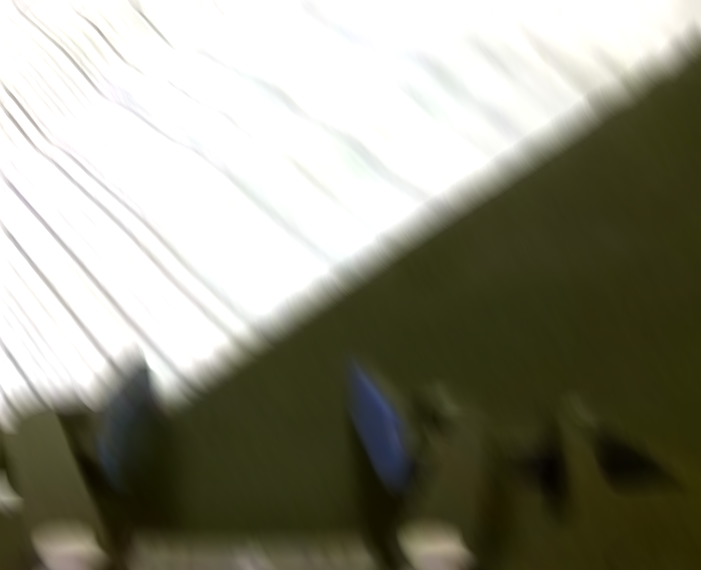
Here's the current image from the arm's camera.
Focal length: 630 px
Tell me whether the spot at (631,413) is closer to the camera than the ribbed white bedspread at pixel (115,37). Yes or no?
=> yes
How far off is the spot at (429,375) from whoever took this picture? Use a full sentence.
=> The estimated depth of the spot at (429,375) from the camera is 182 mm.
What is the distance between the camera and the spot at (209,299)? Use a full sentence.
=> Along the camera's viewing axis, the spot at (209,299) is 189 mm out.
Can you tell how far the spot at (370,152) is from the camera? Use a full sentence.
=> The range from the camera to the spot at (370,152) is 212 mm.
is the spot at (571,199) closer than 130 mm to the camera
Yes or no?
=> no
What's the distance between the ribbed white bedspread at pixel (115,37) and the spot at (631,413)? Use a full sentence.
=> The distance from the ribbed white bedspread at pixel (115,37) to the spot at (631,413) is 239 mm.
